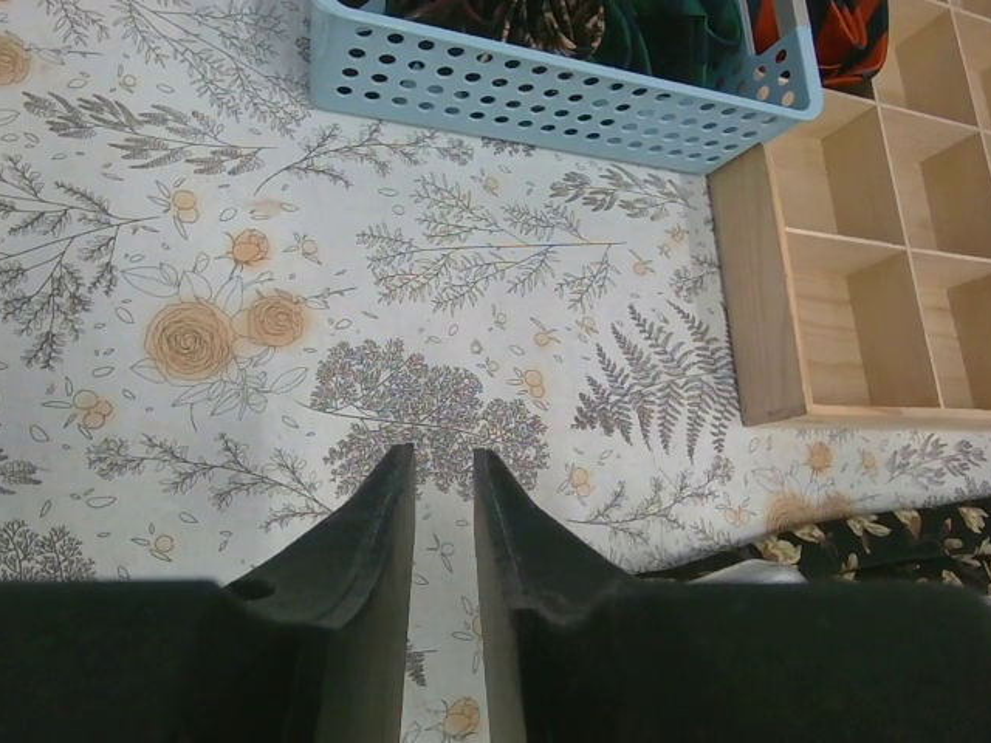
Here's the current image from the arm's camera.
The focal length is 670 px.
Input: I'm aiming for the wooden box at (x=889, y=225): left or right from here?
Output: right
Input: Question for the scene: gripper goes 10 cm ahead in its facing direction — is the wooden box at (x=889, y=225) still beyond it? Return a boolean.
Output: True
